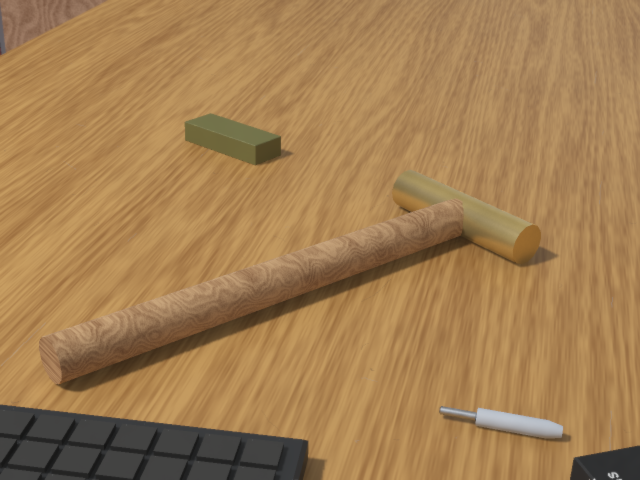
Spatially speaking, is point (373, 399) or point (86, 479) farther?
point (373, 399)

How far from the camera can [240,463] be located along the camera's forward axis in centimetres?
42.3

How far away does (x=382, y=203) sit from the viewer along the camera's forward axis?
0.709m

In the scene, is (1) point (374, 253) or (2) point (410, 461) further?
(1) point (374, 253)

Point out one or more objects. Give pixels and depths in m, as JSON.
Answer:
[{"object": "block", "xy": [233, 138], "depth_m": 0.772}]

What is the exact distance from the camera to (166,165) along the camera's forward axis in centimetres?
76.1

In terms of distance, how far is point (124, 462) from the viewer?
420 mm

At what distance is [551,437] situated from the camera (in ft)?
1.531

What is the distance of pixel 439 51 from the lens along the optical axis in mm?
1073

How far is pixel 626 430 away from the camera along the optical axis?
478 mm

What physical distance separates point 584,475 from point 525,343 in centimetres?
14.3

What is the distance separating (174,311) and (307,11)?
76.7 cm

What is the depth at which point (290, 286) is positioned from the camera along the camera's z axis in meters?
0.566

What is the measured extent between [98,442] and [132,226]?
0.831 feet

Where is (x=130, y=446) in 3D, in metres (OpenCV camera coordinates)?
(-0.082, 0.089, 0.429)

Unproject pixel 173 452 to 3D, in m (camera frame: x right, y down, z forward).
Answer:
(-0.063, 0.091, 0.426)

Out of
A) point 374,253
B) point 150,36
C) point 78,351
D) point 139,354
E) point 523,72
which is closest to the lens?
point 78,351

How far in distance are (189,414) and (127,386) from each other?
4.0 cm
